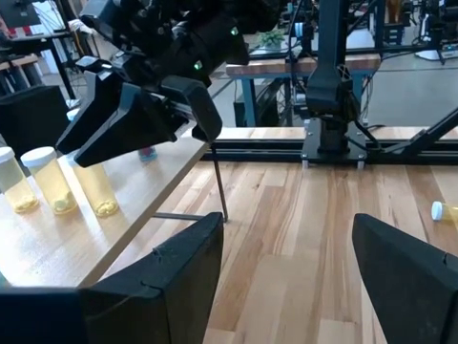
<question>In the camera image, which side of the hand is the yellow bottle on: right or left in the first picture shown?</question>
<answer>right</answer>
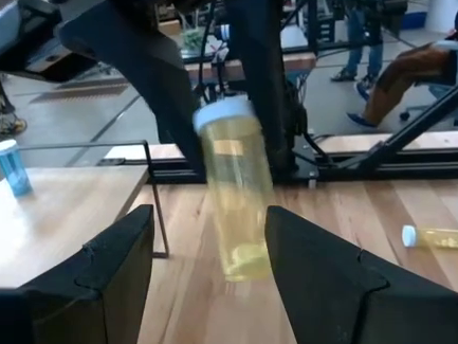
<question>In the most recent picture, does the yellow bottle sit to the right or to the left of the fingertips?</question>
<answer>right</answer>
